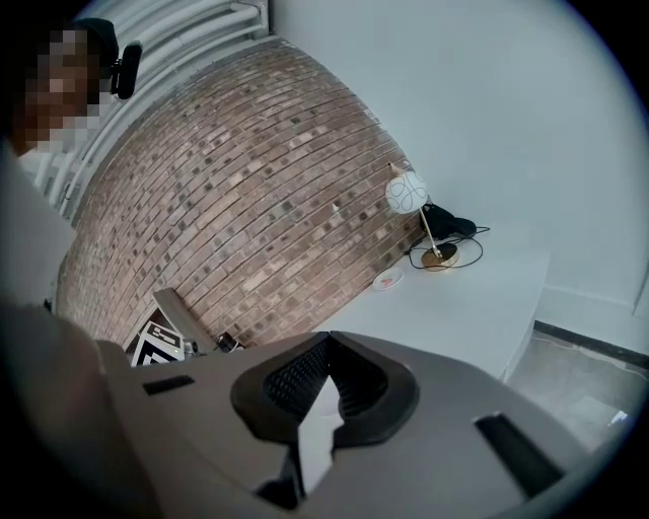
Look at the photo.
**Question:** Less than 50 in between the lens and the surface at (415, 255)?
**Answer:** Yep.

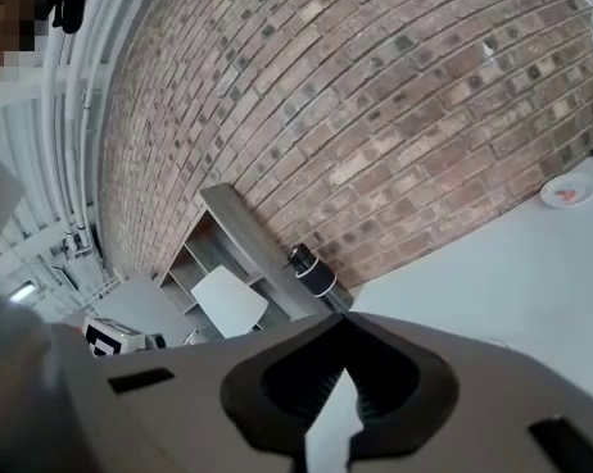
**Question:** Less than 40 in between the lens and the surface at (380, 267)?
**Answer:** Yep.

